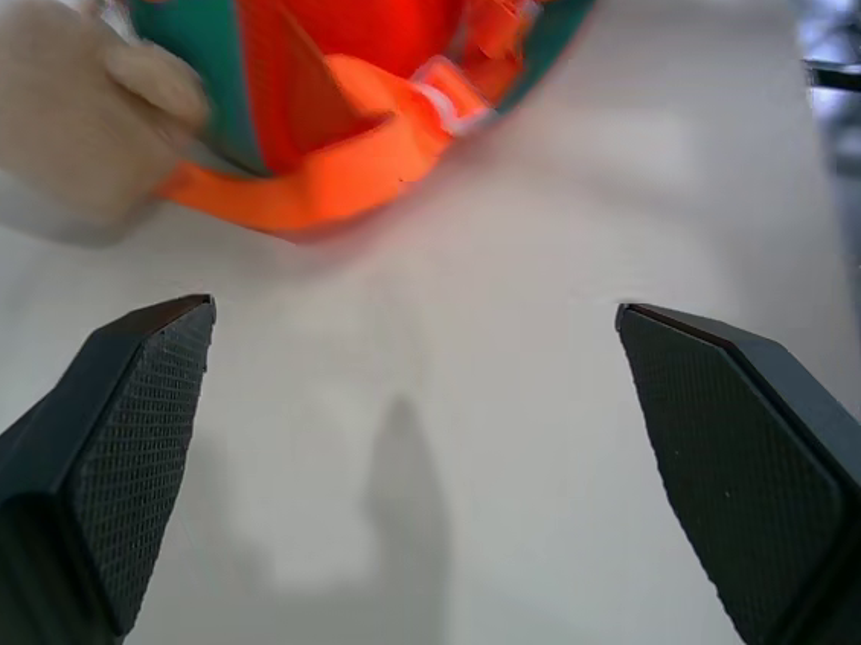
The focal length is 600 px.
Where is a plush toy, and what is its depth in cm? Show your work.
Position in the image: (58, 104)
Edge pixels: (12, 178), (118, 36)
Size in pixels = √((118 - 12)² + (178 - 36)²) = 177 px
Physical size ≈ 6.0 cm
Distance from the camera = focal length × physical size / size in pixels = 600 × 6.0 / 177 = 20.3 cm
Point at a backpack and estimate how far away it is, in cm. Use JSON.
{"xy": [357, 51], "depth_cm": 20.8}
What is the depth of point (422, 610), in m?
0.17
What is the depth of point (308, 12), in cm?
19.1
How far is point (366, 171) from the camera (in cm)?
21.2
